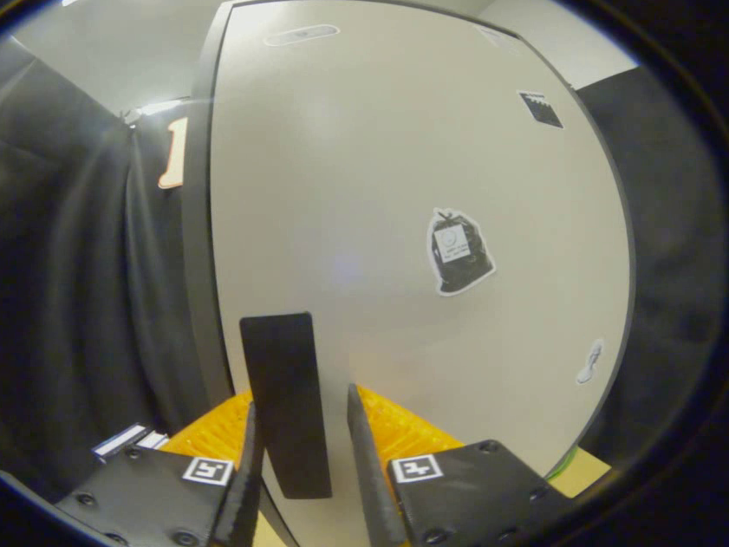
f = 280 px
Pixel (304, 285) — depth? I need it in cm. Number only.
13.1
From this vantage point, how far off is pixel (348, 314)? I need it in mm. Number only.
133
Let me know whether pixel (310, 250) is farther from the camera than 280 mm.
no
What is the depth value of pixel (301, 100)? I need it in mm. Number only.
129
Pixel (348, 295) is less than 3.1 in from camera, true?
no
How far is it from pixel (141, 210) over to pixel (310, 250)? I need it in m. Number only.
0.759
